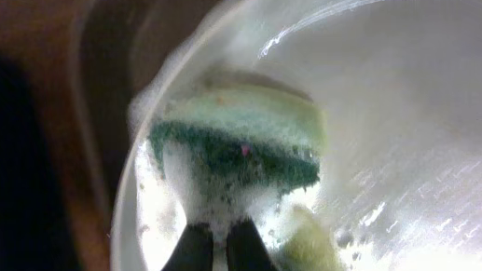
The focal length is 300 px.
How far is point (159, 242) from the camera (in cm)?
10.1
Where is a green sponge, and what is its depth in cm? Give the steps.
Location: (246, 126)
Opposite edges: (157, 121), (321, 146)
Size in the image = √((321 − 157)² + (146 − 121)²) = 166 px
Real size ≈ 5.2 cm
Depth = focal length × real size / size in the image = 300 × 5.2 / 166 = 9.4 cm
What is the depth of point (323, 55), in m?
0.094
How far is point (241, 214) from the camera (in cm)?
8.1
